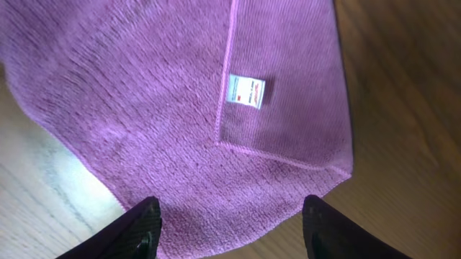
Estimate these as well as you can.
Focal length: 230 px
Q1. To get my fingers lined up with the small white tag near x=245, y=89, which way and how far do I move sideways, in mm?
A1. right by 14 millimetres

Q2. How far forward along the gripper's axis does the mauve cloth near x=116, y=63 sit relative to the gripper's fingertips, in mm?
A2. about 117 millimetres

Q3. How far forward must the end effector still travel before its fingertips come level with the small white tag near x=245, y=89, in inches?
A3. about 4.5 inches

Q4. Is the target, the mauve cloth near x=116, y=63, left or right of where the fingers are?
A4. left

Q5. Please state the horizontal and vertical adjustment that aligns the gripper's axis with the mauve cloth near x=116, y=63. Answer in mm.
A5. left by 90 millimetres; up by 41 millimetres

